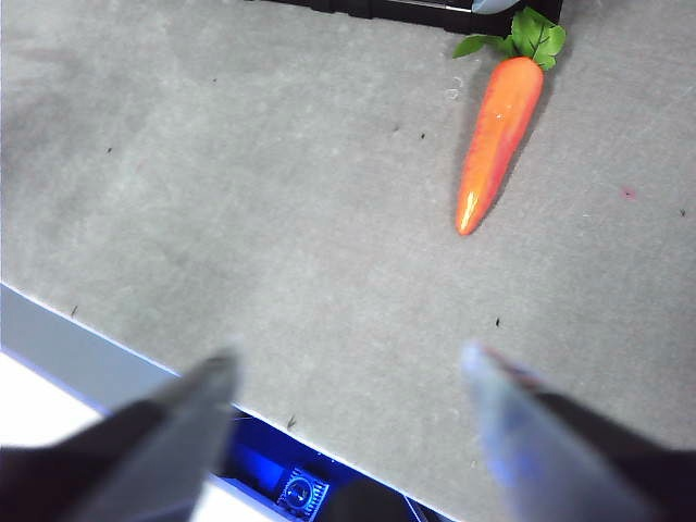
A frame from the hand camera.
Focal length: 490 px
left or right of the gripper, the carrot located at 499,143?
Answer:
Right
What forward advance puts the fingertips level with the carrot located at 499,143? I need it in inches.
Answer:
Approximately 9.7 in
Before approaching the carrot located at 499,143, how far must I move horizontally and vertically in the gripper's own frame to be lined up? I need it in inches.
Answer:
Right: 4.1 in / up: 0.9 in
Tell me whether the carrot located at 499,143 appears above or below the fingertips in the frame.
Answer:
Above
